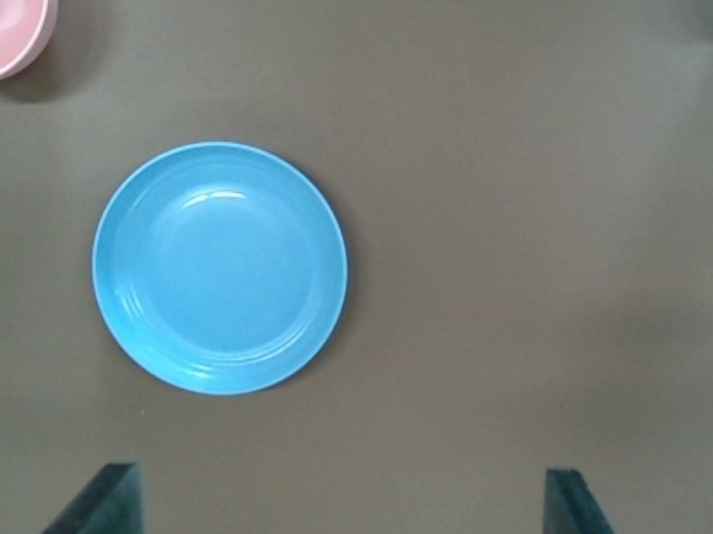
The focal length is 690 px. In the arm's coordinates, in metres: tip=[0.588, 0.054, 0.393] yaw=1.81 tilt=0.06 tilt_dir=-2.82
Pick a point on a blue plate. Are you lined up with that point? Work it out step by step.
Blue plate: pixel (219, 267)
Spot straight below the gripper: (379, 282)
Gap right in the image ≈ -0.128 m
Gap up in the image ≈ 0.014 m
Image right, in the arm's axes = (cos(yaw), sin(yaw)) = (cos(1.81), sin(1.81)) = (-0.237, 0.972)
Image up, in the arm's axes = (-sin(yaw), cos(yaw)) = (-0.972, -0.237)
Move = gap right * image right + gap up * image up = -0.128 * (-0.237, 0.972) + 0.014 * (-0.972, -0.237) = (0.017, -0.128) m
Goal = tip + move = (0.588, 0.054) + (0.017, -0.128) = (0.605, -0.074) m
Length of the move = sqrt(0.017^2 + (-0.128)^2) = 0.129 m
Lined up (within 0.02 m)? 0.129 >= 0.02, so no
